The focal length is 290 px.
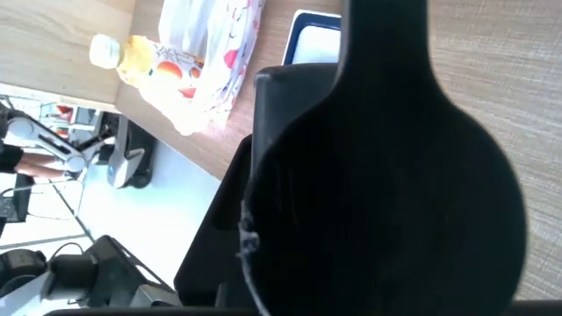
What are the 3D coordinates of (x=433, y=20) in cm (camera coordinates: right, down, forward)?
(15.4, -13.7, 28.9)

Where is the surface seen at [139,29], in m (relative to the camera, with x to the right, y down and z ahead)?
(-0.344, -0.307, 0.691)

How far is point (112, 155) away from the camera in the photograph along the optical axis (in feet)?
6.222

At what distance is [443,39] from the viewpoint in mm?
282

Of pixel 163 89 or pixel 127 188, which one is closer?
pixel 163 89

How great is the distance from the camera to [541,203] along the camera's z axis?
22.9 cm

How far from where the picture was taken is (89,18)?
64.7 centimetres

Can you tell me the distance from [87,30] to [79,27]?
15 mm

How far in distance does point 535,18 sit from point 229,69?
0.331 m

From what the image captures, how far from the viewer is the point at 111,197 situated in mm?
2360

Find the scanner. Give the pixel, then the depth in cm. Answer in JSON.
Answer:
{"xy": [312, 39], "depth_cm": 30.1}

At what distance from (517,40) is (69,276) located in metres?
0.712

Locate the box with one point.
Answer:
(290, 104)

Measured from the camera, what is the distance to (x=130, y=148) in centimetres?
184.7

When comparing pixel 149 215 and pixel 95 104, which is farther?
pixel 149 215

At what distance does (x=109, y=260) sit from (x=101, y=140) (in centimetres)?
165.7

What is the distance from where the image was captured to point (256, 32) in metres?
0.412

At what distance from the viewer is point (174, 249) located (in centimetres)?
176.2
